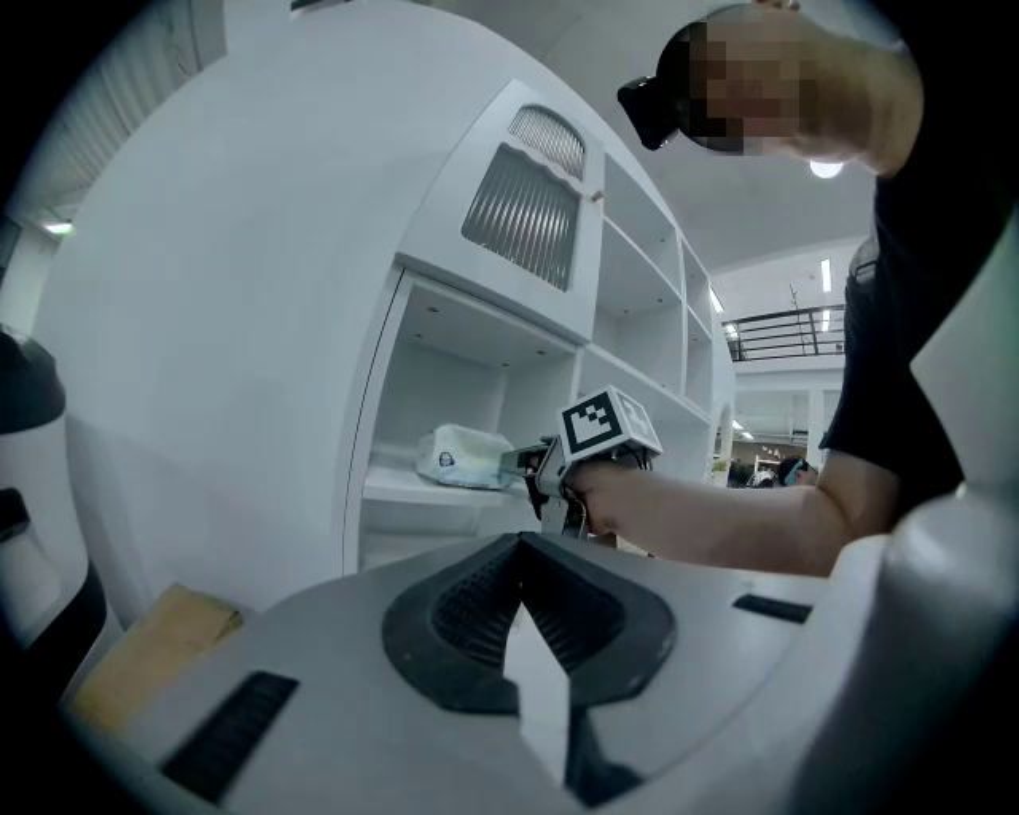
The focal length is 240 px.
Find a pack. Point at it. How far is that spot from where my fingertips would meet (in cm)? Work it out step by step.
Where the fingertips would meet: pixel (528, 519), depth ≈ 11.0 cm
Pack: pixel (464, 456), depth ≈ 30.6 cm
Ahead = object depth - fingertip depth = 30.6 - 11.0 = 19.6 cm
Right of the fingertips ≈ -7.0 cm
Down from the fingertips ≈ 0.8 cm
Straight-line distance = √(ahead² + right² + down²) = √(19.6² + (-7.0)² + 0.8²) = 20.8 cm
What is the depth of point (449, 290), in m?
0.269
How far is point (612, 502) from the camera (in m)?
0.198
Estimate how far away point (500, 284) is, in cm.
28.4
